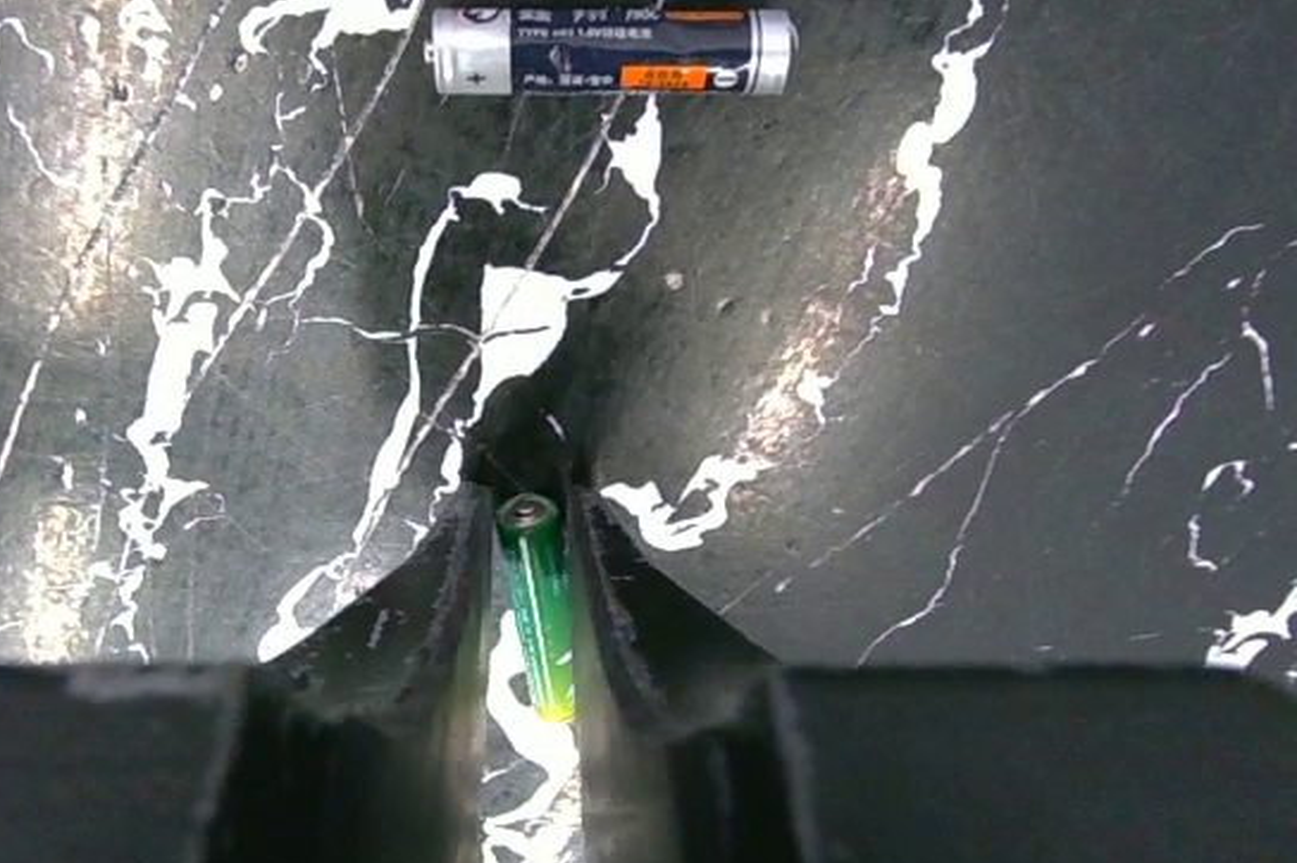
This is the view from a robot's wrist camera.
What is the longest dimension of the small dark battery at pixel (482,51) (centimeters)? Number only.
4.4
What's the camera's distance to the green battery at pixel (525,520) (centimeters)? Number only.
14.7
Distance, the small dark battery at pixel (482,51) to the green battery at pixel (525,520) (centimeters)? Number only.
7.1
